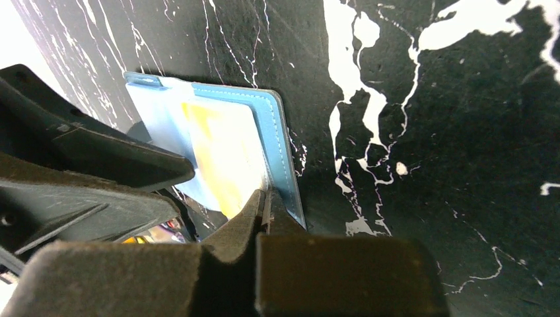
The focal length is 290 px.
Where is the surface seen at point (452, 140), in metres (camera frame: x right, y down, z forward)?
(0.046, -0.005, 0.076)

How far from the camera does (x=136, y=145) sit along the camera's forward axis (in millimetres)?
177

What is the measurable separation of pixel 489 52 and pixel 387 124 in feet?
0.10

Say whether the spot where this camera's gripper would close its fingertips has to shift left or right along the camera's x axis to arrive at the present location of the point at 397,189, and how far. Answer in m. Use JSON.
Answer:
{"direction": "right", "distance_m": 0.048}

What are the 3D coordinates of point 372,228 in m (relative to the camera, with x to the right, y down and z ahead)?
(0.037, 0.027, 0.117)

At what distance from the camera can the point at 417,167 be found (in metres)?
0.09

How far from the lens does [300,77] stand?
102 millimetres

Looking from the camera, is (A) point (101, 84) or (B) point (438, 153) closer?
(B) point (438, 153)

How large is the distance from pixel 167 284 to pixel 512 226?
3.45 inches

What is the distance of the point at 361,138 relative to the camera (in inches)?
3.80

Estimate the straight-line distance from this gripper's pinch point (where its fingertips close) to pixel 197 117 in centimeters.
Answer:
5.8

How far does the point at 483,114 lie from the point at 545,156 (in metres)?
0.02

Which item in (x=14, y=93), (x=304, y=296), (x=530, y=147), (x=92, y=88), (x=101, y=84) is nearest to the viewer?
(x=304, y=296)

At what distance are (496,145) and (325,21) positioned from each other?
56mm

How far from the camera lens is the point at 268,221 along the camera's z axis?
0.10 meters

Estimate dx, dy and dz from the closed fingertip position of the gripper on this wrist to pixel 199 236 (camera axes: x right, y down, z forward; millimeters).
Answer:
(-93, 76, 208)

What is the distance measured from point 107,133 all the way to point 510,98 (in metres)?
0.20

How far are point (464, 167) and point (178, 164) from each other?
0.517ft

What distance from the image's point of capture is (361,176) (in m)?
0.10

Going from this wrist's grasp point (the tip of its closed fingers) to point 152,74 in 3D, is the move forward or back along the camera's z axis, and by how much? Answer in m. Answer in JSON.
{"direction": "forward", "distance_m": 0.041}

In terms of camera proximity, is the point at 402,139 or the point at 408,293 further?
the point at 402,139

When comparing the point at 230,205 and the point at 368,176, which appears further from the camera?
the point at 230,205

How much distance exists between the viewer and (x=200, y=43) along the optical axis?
5.25 inches

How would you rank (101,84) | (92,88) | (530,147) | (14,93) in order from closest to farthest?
(530,147) < (14,93) < (101,84) < (92,88)

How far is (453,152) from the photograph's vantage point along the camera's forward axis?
7.7 cm

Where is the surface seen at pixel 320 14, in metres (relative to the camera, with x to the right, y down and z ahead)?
(0.012, -0.043, 0.084)

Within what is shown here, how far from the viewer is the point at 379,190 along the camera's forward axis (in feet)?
0.34
